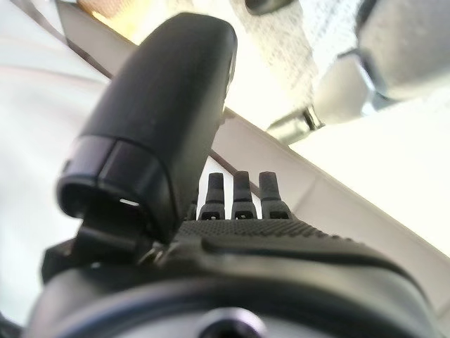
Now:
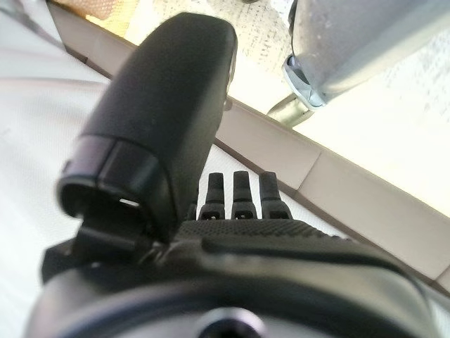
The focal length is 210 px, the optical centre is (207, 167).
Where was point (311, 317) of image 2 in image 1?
on the gripper
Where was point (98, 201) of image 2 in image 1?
on the gripper
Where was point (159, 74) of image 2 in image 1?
on the gripper
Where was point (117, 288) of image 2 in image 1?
on the gripper
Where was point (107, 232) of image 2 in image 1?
on the gripper
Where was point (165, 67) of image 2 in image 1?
on the gripper
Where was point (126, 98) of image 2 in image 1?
on the gripper
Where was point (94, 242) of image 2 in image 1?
on the gripper
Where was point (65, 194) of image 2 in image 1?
on the gripper
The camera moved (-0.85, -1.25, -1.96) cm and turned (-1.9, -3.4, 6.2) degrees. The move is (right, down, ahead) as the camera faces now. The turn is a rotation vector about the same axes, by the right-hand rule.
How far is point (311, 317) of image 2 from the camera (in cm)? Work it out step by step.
In image 1: it moves with the camera, so can't triangulate
Depth: about 4.9 cm
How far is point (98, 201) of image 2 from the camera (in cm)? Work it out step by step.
In image 1: it moves with the camera, so can't triangulate
Depth: about 5.6 cm
